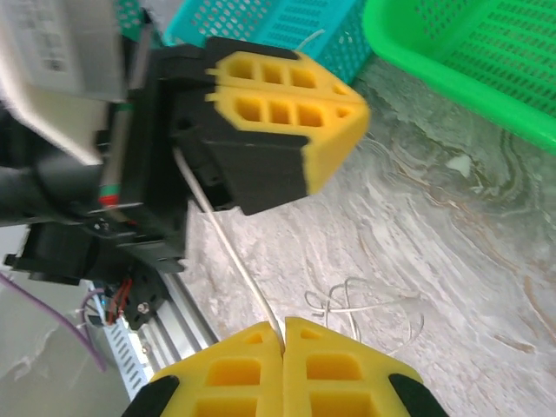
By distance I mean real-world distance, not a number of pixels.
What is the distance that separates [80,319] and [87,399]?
119 mm

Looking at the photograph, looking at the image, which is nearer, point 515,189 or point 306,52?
point 515,189

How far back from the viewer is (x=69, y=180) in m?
0.131

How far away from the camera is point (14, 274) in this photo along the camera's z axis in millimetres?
614

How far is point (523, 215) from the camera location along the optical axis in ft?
0.862

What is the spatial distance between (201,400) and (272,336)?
25 mm

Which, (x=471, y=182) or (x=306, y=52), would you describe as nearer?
(x=471, y=182)

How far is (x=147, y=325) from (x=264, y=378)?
426 millimetres

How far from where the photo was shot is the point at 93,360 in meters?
0.477

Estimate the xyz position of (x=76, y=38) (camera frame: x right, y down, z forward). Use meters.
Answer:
(-0.047, -0.039, 0.078)

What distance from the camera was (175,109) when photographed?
0.121 meters

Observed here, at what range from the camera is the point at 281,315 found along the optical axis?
13.46 inches

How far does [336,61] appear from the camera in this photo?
0.336 m

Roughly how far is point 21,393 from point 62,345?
4.17 inches

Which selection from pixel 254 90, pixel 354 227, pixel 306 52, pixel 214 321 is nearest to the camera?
pixel 254 90

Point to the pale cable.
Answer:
(226, 243)

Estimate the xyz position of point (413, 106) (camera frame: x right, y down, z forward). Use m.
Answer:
(0.135, -0.104, 0.341)

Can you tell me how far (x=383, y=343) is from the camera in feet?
0.935
